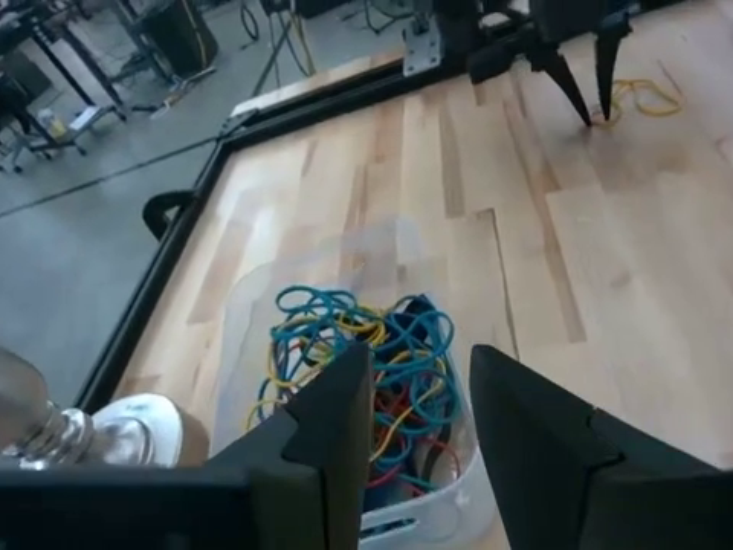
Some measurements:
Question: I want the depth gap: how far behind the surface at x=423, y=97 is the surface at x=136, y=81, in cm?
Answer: 362.7 cm

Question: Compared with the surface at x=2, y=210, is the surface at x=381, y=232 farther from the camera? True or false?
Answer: false

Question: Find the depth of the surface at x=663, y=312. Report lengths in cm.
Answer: 30.2 cm

